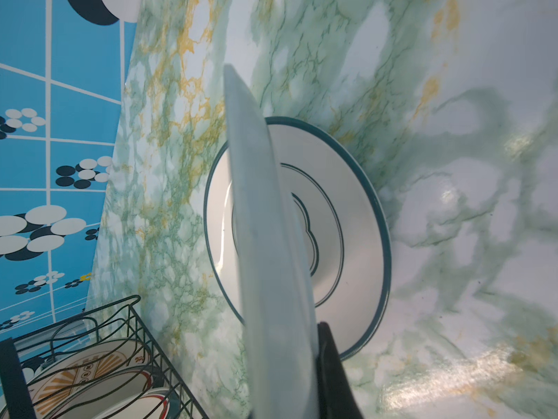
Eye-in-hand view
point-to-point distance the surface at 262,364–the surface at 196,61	26.3 cm
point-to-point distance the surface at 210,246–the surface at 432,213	19.2 cm
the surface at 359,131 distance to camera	14.6 cm
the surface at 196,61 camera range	24.0 cm
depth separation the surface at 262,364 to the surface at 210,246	17.5 cm
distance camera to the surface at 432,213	12.6 cm
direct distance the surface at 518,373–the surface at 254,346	14.6 cm
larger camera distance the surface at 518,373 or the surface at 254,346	The surface at 518,373
